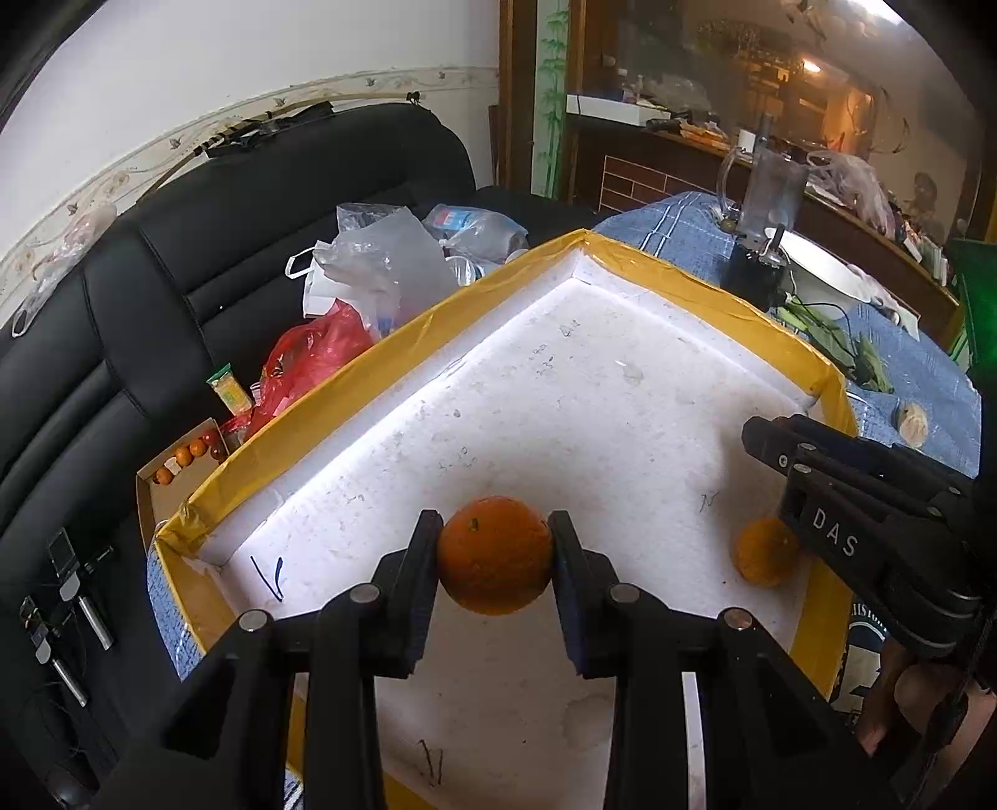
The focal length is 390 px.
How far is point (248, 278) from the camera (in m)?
0.622
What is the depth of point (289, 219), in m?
0.652
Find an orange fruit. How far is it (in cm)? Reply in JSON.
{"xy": [496, 546], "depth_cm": 9.3}
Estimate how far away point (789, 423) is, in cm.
15.9
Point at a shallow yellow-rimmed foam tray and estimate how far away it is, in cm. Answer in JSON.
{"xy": [590, 381], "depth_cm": 21.1}
